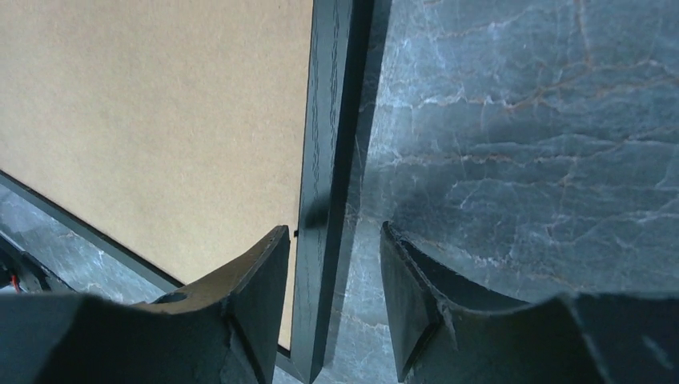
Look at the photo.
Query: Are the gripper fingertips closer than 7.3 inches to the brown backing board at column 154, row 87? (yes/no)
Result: Yes.
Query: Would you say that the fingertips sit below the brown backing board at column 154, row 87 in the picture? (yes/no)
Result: Yes.
